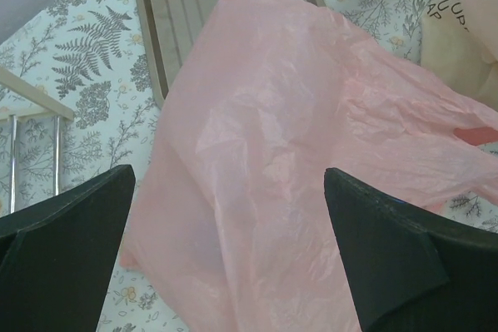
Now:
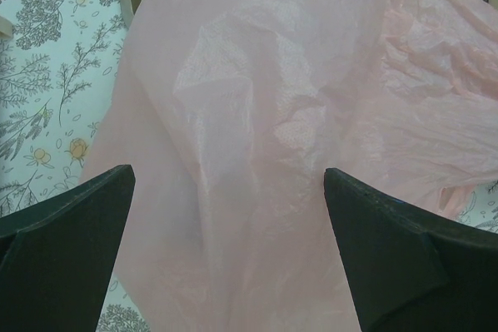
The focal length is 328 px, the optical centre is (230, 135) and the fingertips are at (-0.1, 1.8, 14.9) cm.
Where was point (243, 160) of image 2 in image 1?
[244, 191]
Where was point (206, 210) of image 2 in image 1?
[220, 230]
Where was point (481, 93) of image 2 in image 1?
[430, 132]
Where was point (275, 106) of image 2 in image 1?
[261, 155]
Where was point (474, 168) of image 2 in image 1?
[430, 189]
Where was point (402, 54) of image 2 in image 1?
[361, 110]
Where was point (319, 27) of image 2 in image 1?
[287, 104]
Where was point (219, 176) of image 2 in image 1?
[228, 203]
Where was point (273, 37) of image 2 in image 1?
[256, 111]
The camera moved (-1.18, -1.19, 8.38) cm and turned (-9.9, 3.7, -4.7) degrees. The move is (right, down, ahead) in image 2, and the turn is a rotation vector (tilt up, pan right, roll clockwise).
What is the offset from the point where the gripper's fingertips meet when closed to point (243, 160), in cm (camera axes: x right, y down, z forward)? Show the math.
In image 1: (244, 191)
Lens distortion: small
Without the rotation = (244, 191) rotated by (9.9, -3.7, 4.7) degrees = (220, 134)
Parallax in y = 134 - 160 = -26 px
Pixels from centre = 134 - 135 = -1 px
Depth = (focal length × move down - pixels from centre × move ahead) / parallax = (328 × (-1.19) - (-1) × 8.38) / (-26) = (-390.32 - (-8.38)) / (-26) = -381.94 / (-26) = 14.7 cm
Right of the camera = (x - centre x) × depth / focal length = (243 - 230) × 14.7 / 328 = 0.6 cm
Down from the camera = (y - centre y) × depth / focal length = (160 - 135) × 14.7 / 328 = 1.1 cm
Offset = (right, down, depth) - fingertips = (0.6, 1.1, 14.7) - (-0.1, 1.8, 14.9) = (0.7, -0.7, -0.2) cm
Between the fingers? yes
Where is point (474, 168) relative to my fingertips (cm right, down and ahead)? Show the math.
In image 1: (430, 189)
Lens distortion: small
Without the rotation = (430, 189) rotated by (9.9, -3.7, 4.7) degrees = (396, 145)
Parallax in x = 396 - 474 = -78 px
Pixels from centre = 396 - 230 = 166 px
Depth = (focal length × move right - pixels from centre × move ahead) / parallax = (328 × (-1.18) - 166 × 8.38) / (-78) = (-387.04 - 1391.08) / (-78) = -1778.12 / (-78) = 22.8 cm
Right of the camera ≈ 17.2 cm
Down from the camera ≈ 2.3 cm
Offset = (right, down, depth) - fingertips = (17.2, 2.3, 22.8) - (-0.1, 1.8, 14.9) = (17.3, 0.5, 7.9) cm
Between the fingers? no
